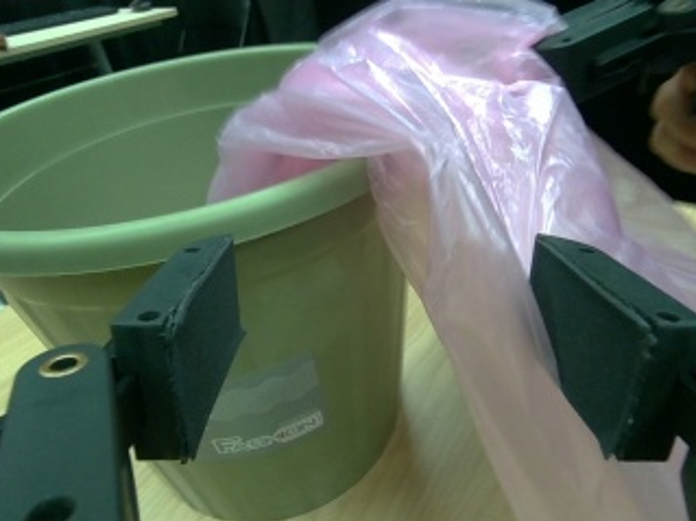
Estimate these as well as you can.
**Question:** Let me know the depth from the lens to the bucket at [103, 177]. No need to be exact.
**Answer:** 0.28 m

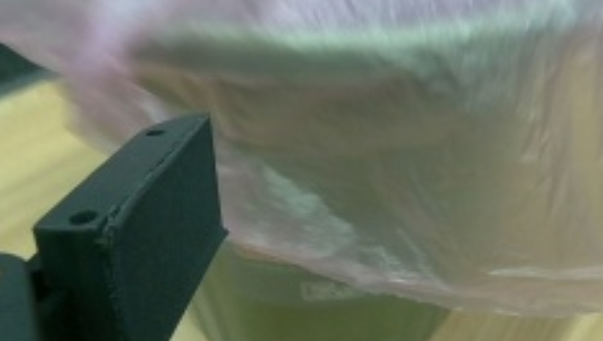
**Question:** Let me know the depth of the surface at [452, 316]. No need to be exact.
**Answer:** 0.30 m

